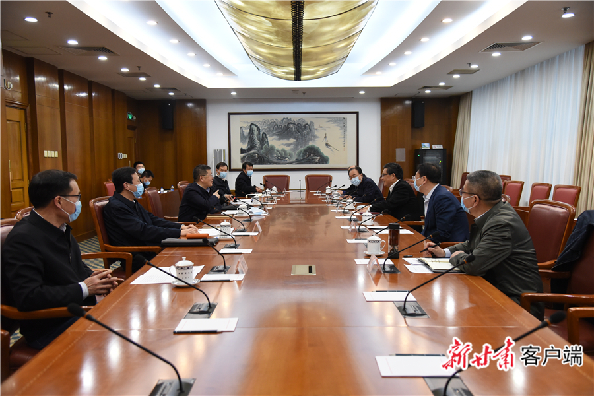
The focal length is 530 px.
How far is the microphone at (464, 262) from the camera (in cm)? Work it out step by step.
Edges: (402, 310), (471, 254)
Real size parallel to the image plane ≈ 35.0 cm
Apparent size = sqrt((471 - 402)^2 + (310 - 254)^2) = 89 px
Distance = focal length * real size / apparent size = 530 * 35.0 / 89 = 208.4 cm
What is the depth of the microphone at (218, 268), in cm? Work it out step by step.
Edges: (207, 238), (214, 273)
Real size parallel to the image plane ≈ 19.2 cm
Apparent size = sqrt((214 - 207)^2 + (273 - 238)^2) = 36 px
Distance = focal length * real size / apparent size = 530 * 19.2 / 36 = 282.7 cm
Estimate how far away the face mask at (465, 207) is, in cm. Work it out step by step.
Edges: (471, 196), (469, 213)
Real size parallel to the image plane ≈ 9.5 cm
Apparent size = sqrt((471 - 469)^2 + (213 - 196)^2) = 17 px
Distance = focal length * real size / apparent size = 530 * 9.5 / 17 = 296.2 cm
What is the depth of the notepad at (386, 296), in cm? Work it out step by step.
Edges: (364, 296), (414, 296)
Real size parallel to the image plane ≈ 21.9 cm
Apparent size = 414 - 364 = 50 px
Distance = focal length * real size / apparent size = 530 * 21.9 / 50 = 232.1 cm
